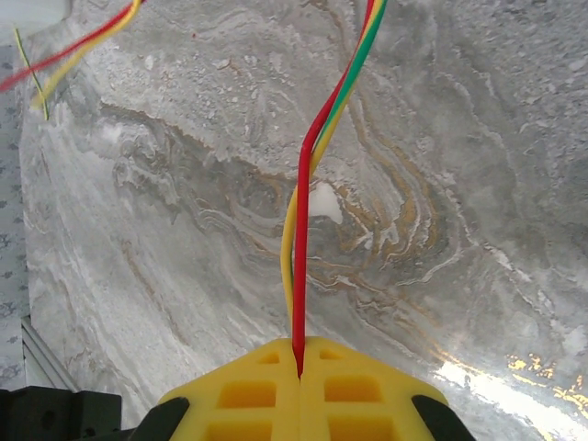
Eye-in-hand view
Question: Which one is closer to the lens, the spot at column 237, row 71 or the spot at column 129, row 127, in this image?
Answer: spot at column 237, row 71

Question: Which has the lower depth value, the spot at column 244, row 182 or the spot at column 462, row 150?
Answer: spot at column 462, row 150

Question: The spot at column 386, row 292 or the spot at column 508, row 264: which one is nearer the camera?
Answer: spot at column 508, row 264

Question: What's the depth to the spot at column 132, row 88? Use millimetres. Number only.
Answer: 273

